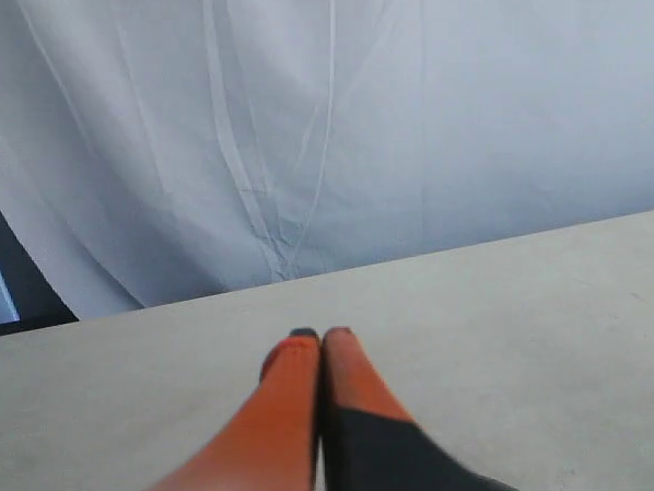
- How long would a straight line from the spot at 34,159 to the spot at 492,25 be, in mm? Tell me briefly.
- The distance separating the spot at 34,159 and the spot at 492,25 is roughly 655 mm.
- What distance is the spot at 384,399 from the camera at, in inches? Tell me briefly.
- The range from the camera to the spot at 384,399 is 3.4 in.
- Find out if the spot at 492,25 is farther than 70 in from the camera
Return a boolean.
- False
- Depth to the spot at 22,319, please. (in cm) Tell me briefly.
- The spot at 22,319 is at a depth of 102.1 cm.
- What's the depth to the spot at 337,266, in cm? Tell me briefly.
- The camera sees the spot at 337,266 at a depth of 91.3 cm.
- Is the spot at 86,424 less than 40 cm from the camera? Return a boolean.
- False
